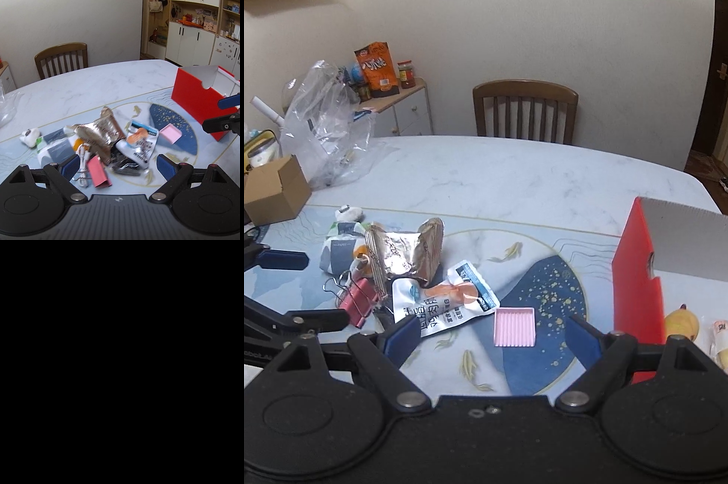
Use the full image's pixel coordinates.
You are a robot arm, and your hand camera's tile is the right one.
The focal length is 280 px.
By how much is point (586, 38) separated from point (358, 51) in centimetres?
95.4

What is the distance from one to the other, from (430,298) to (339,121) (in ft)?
1.998

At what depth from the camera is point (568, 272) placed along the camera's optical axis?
0.335 meters

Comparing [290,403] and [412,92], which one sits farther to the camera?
[412,92]

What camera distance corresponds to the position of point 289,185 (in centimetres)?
44.2

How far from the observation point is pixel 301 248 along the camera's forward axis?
40.1 cm

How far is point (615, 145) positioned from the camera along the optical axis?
1.132m

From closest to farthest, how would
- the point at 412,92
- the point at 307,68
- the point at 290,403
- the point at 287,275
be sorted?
1. the point at 290,403
2. the point at 287,275
3. the point at 307,68
4. the point at 412,92

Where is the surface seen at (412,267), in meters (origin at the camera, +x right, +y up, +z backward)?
(-0.083, -0.028, -0.303)

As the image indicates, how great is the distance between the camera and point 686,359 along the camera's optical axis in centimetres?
6.6

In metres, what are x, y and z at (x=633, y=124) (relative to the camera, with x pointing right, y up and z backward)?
(0.654, 0.537, -1.035)

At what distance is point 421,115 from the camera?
1186 millimetres

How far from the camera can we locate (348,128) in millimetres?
646

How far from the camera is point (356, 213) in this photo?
0.420 metres

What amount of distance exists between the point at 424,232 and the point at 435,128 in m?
1.163

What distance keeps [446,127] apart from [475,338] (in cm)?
124.1

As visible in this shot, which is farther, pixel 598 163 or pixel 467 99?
pixel 467 99
